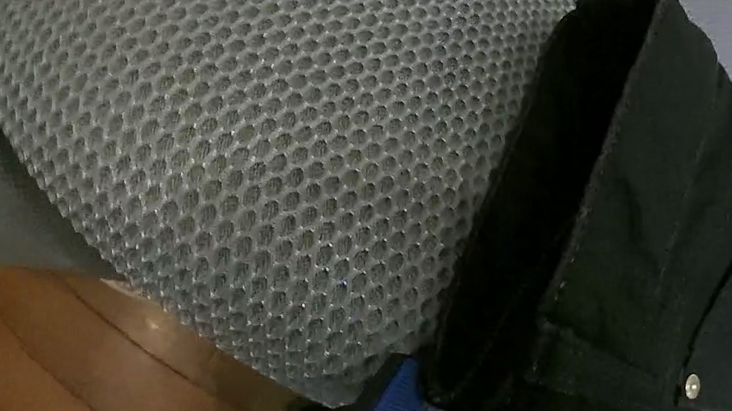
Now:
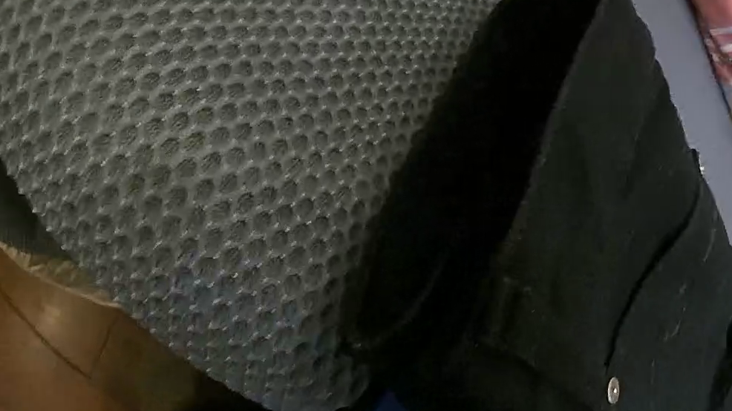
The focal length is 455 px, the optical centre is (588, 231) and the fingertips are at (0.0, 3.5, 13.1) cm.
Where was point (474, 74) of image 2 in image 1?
[538, 114]
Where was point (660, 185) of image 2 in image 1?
out of view
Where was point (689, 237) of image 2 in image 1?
out of view
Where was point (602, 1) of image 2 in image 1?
[651, 25]
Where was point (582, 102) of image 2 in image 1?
[631, 142]
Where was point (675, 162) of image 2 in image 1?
out of view
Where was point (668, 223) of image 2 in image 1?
out of view
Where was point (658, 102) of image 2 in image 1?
[727, 112]
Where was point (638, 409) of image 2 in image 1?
[720, 399]
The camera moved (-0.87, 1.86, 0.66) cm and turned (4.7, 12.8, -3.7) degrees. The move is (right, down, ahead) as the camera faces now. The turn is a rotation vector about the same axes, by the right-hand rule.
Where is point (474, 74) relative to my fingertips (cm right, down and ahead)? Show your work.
Same point in image 1: (538, 114)
Lens distortion: too large to triangulate
Estimated depth ≈ 14.0 cm
Right of the camera ≈ -3.7 cm
Down from the camera ≈ -5.2 cm
Offset = (right, down, depth) − fingertips = (-3.7, -5.2, 14.0) − (0.0, 3.5, 13.1) = (-3.7, -8.7, 0.9) cm
Is that point where the fingertips would close? no
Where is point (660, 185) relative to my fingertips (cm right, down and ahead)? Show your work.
Same point in image 1: out of view, so can't triangulate
Estimated depth ≈ 17.1 cm
Right of the camera = (x − centre x) × depth ÷ focal length = (660 − 588) × 17.1 ÷ 455 = 2.7 cm
Down from the camera = (y − centre y) × depth ÷ focal length = (185 − 231) × 17.1 ÷ 455 = -1.7 cm
Offset = (right, down, depth) − fingertips = (2.7, -1.7, 17.1) − (0.0, 3.5, 13.1) = (2.7, -5.2, 4.0) cm
Is that point where the fingertips would close? no
